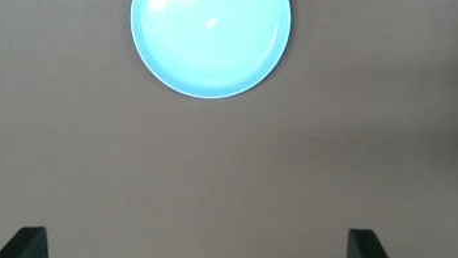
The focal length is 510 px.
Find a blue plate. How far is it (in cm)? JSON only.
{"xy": [212, 13], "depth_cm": 60.1}
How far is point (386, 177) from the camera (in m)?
0.61
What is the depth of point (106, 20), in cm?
61.0
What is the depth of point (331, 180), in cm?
61.4
